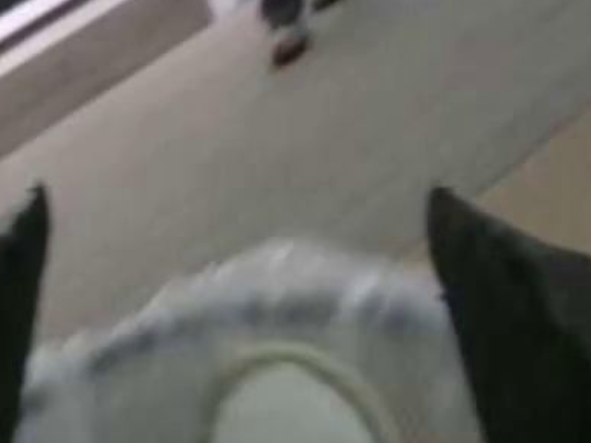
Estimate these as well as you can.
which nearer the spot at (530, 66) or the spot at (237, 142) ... spot at (530, 66)
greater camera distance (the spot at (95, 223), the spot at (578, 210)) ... spot at (95, 223)
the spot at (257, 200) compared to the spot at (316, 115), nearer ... spot at (257, 200)
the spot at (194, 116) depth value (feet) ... 7.1
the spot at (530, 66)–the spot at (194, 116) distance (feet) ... 3.5
